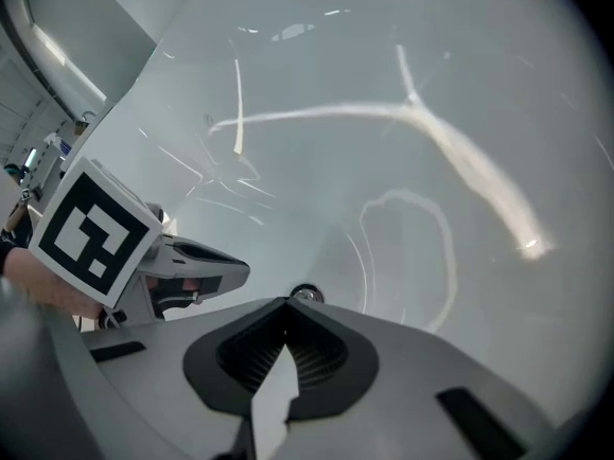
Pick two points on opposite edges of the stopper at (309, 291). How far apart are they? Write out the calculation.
Real size ≈ 5.4 cm
Endpoints: (292, 289), (322, 294)
Apparent size = sqrt((322 - 292)^2 + (294 - 289)^2) = 30 px
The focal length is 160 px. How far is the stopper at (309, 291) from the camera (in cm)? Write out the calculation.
Distance = focal length * real size / apparent size = 160 * 5.4 / 30 = 28.8 cm
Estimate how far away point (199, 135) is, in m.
0.367
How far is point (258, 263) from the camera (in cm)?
33.9
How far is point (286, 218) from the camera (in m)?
0.311
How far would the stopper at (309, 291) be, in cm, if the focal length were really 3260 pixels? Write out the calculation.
Distance = focal length * real size / apparent size = 3260 * 5.4 / 30 = 586.8 cm
